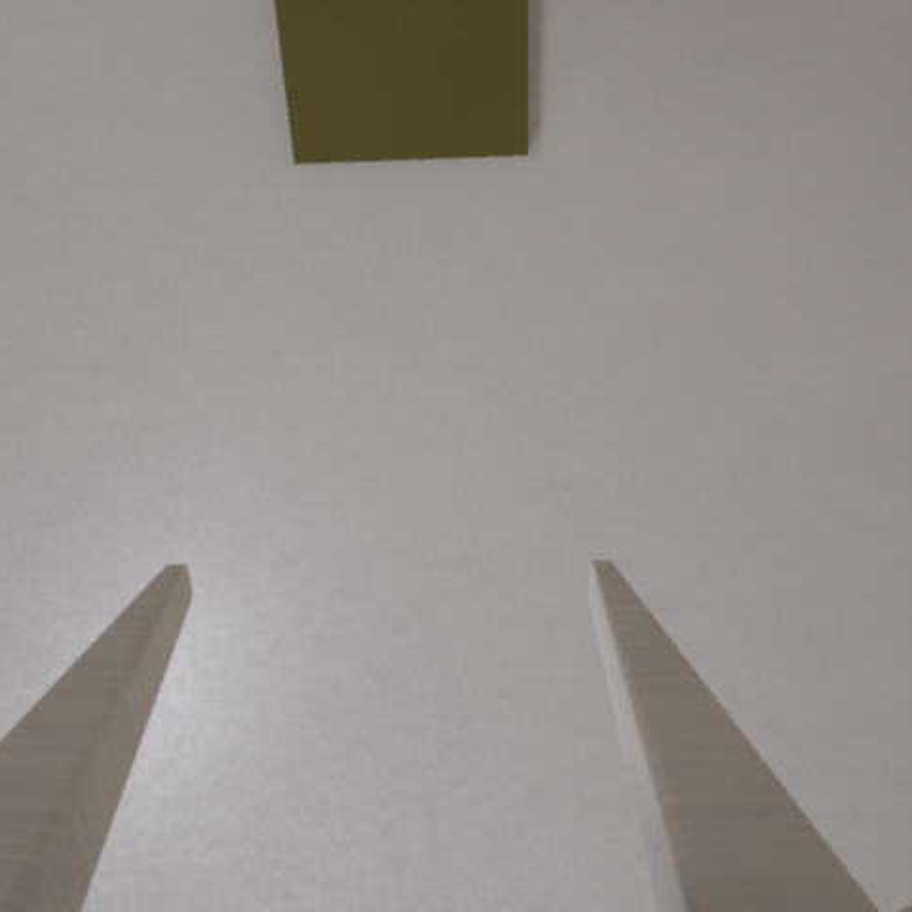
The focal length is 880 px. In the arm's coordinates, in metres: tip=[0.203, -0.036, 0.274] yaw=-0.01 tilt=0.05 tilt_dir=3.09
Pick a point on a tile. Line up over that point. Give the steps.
Tile: at (405, 78)
Where the gripper would land: (448, 216)
Offset right in the picture ≈ -0.015 m
Offset up in the picture ≈ 0.052 m
Picture right, in the arm's axes = (cos(yaw), sin(yaw)) = (cos(-0.01), sin(-0.01)) = (1.000, -0.010)
Picture up, in the arm's axes = (-sin(yaw), cos(yaw)) = (0.010, 1.000)
Move = offset right · picture right + offset up · picture up = -0.015 · (1.000, -0.010) + 0.052 · (0.010, 1.000) = (-0.014, 0.052) m
New position = tip + move = (0.203, -0.036) + (-0.014, 0.052) = (0.189, 0.016) m
Length of the move = √((-0.014)² + 0.052²) = 0.054 m
Already lined up (within 0.02 m)? 0.054 ≥ 0.02, so no
